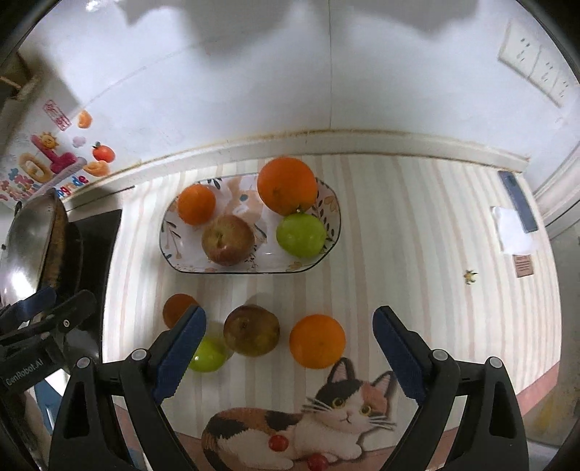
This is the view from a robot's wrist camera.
Prompt: Can I get the width of the green apple at (301, 234), in metres? Leave out the unit.
Response: 0.061

Prompt: Say which is more distant from the camera: the plate at (328, 250) or the brown pear at (251, 329).
Response: plate

Prompt: Between the green apple at (301, 234) and the plate at (328, 250), what's the distance, in metres? Leave out the unit.
Response: 0.044

Prompt: How far away from the viewer does the mat at (416, 253) sit, in metres? Leave out the unit.
Response: 0.292

Prompt: At what distance from the camera does the green apple at (301, 234) appear, in metres? Leave out the unit.
Response: 0.262

